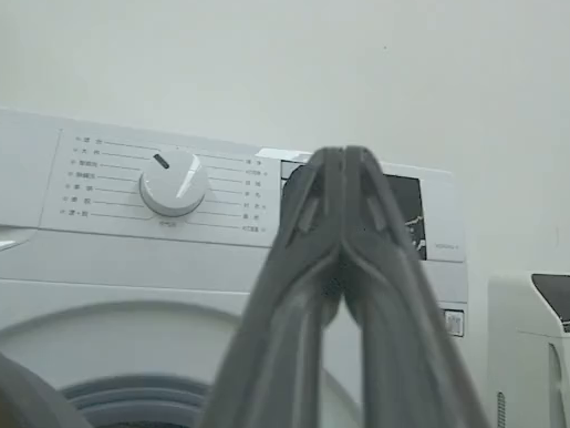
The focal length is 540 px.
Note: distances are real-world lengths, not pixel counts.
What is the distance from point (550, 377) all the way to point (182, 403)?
0.565 meters

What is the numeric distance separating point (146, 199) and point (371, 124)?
1.760 ft

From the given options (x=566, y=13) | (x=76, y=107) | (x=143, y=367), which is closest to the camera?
(x=143, y=367)

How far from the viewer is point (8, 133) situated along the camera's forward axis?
0.462 m

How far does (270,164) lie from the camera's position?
0.521m

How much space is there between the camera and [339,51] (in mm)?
916

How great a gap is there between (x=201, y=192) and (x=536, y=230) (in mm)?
751

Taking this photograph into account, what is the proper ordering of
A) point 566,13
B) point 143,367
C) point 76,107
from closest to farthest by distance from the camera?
point 143,367, point 76,107, point 566,13

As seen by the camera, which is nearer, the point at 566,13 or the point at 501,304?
the point at 501,304

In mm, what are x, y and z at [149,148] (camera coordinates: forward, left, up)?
(489, 119, 59)

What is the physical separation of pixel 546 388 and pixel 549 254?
0.297 meters

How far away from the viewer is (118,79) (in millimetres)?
817

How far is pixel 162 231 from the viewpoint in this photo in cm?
48.2

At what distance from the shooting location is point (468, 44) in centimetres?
98.7

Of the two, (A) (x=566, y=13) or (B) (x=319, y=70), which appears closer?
(B) (x=319, y=70)

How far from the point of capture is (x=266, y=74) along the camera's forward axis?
2.882 feet

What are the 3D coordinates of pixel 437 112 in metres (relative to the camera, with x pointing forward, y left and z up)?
(0.958, -0.276, 0.184)

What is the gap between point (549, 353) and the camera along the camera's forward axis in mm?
790

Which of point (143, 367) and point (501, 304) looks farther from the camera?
point (501, 304)

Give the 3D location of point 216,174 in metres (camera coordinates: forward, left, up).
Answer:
(0.504, 0.063, 0.037)

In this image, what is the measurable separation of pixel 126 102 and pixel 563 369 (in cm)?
74.0

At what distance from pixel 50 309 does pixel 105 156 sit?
12.7cm

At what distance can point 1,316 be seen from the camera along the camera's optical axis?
1.465ft
